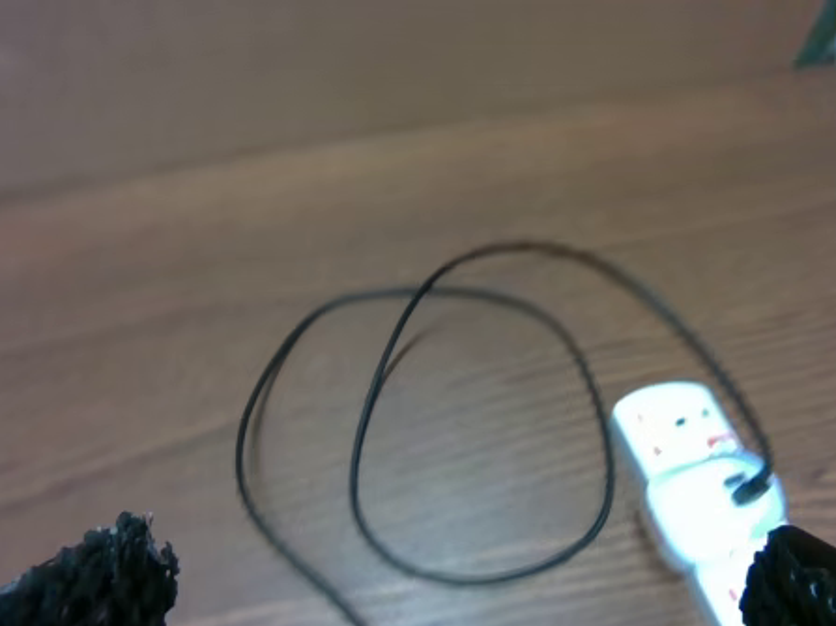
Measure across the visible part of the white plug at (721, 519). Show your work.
Actual size: about 7.2 cm
Edge pixels: (659, 551), (781, 490)
Size in the image = sqrt((781 - 659)^2 + (551 - 490)^2) = 136 px
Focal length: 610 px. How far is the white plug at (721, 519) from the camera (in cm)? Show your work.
Distance from the camera = focal length * actual size / size in the image = 610 * 7.2 / 136 = 32.3 cm
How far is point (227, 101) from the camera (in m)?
0.489
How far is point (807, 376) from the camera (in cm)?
41.7
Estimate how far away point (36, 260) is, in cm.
47.8
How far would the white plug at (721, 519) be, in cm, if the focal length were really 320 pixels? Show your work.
Distance from the camera = focal length * actual size / size in the image = 320 * 7.2 / 136 = 16.9 cm
